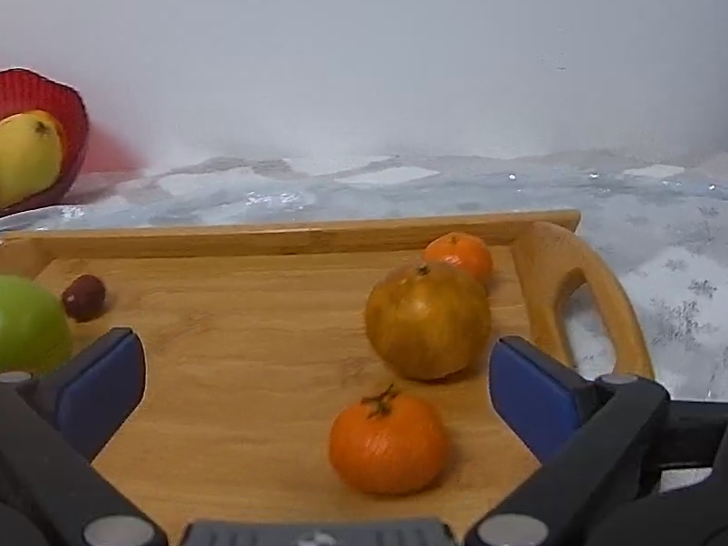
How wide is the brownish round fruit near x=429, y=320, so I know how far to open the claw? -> 5.2 centimetres.
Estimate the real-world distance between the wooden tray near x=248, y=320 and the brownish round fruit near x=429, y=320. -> 11.8 centimetres.
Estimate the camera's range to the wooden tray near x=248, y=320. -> 34.5 centimetres.
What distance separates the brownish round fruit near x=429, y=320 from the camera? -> 26.1 centimetres.
